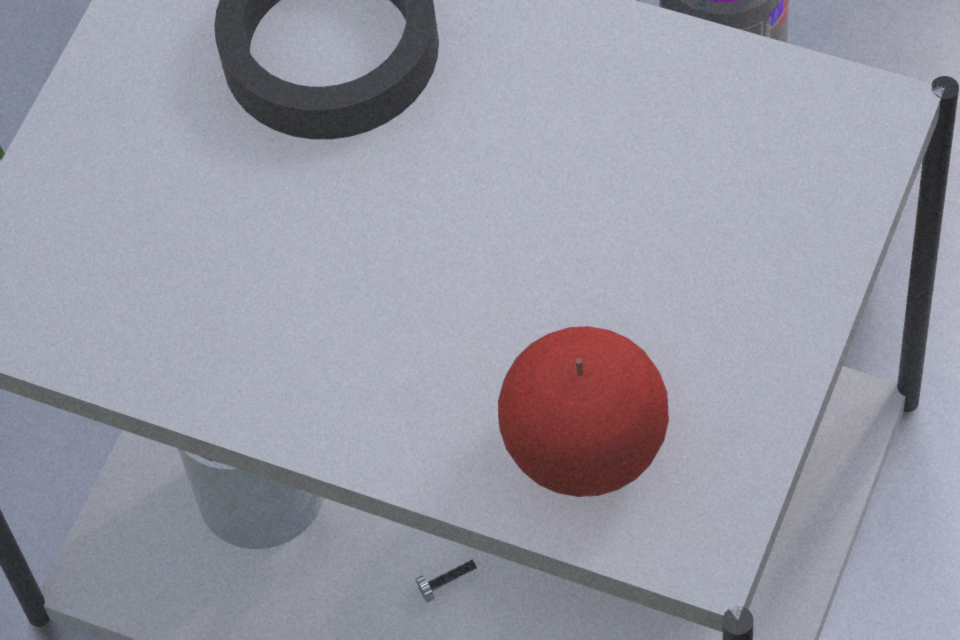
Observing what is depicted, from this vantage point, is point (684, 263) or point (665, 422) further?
point (684, 263)

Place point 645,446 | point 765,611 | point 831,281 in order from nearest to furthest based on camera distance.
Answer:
1. point 645,446
2. point 831,281
3. point 765,611

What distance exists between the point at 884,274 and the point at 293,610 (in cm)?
38.3

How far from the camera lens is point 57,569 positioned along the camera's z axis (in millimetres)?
1518

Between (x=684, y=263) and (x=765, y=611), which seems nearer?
(x=684, y=263)

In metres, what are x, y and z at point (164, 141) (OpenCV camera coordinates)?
(-0.145, -0.082, 1.307)

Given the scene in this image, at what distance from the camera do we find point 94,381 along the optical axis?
124.6cm

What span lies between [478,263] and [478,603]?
0.941 ft

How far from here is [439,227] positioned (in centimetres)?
127.3

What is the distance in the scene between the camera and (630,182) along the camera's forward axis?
4.190 feet

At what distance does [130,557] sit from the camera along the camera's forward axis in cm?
151.8

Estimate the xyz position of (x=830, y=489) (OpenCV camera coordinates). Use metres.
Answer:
(0.186, 0.090, 1.508)

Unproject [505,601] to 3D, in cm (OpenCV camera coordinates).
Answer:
(1.3, 14.8, 148.9)

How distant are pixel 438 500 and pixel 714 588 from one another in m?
0.123

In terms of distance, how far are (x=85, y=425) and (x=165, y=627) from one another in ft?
0.472

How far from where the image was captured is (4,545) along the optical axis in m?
1.435

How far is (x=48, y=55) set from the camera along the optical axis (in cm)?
171.0

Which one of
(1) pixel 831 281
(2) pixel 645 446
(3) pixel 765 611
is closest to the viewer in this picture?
(2) pixel 645 446

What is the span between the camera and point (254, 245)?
1.275 metres

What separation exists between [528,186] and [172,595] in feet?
1.170

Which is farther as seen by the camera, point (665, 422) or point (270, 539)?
point (270, 539)

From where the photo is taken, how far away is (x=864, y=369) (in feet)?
5.126

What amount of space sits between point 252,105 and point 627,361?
0.243 metres
